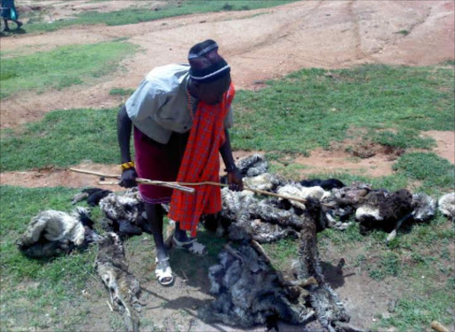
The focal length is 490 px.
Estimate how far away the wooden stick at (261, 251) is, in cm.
392.6
